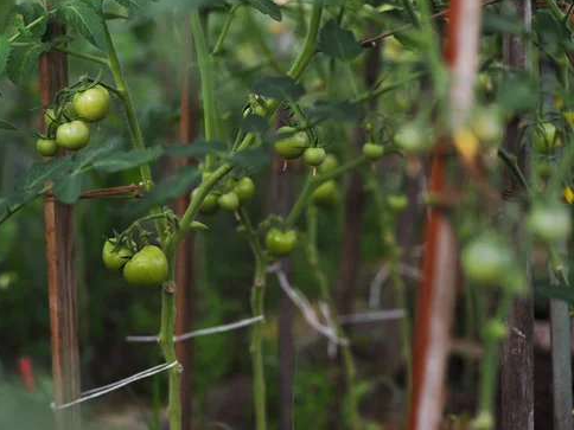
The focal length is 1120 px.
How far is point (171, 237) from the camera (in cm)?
140.3
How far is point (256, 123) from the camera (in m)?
1.231
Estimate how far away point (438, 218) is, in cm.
102.2
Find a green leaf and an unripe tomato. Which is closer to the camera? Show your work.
Green leaf: pixel (125, 160), depth ≈ 120.7 cm
Unripe tomato: pixel (486, 261), depth ≈ 94.9 cm
Comparison: 94.9 < 120.7
Closer: unripe tomato
